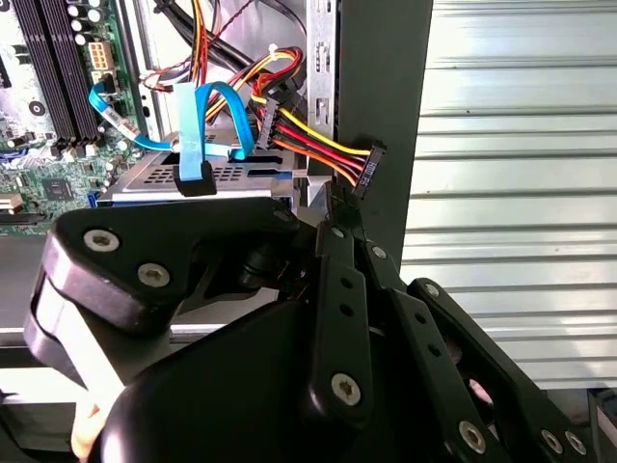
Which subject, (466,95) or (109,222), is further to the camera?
(466,95)

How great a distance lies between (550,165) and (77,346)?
0.410 meters

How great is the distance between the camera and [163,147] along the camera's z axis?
27.4 cm

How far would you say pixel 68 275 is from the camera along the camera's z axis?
0.068 m

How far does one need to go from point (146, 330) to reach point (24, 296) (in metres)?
0.296

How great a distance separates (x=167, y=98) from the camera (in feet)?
1.035

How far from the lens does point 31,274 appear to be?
0.320 metres

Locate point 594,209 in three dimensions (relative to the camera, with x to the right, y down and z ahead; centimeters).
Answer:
(29.4, -2.0, 38.6)

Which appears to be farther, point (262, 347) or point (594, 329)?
point (594, 329)

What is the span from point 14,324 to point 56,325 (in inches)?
8.25

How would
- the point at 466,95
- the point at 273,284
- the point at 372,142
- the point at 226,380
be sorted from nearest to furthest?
1. the point at 226,380
2. the point at 273,284
3. the point at 372,142
4. the point at 466,95

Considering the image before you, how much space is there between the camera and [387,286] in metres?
0.112

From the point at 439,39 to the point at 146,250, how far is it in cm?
31.1

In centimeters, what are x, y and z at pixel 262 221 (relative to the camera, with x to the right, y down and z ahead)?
(-1.3, -0.2, 10.9)

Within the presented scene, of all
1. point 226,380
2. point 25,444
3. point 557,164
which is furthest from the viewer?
point 25,444

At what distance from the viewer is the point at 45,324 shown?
0.244 ft

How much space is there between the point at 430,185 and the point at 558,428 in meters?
0.306

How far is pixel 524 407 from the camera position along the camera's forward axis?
0.281ft

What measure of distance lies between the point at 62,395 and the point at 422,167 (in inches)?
21.04

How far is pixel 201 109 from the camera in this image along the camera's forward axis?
5.92 inches

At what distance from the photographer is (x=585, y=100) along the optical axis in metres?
0.332

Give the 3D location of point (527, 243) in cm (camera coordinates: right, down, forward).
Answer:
(23.6, 1.5, 40.5)

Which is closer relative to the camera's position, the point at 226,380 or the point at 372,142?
the point at 226,380
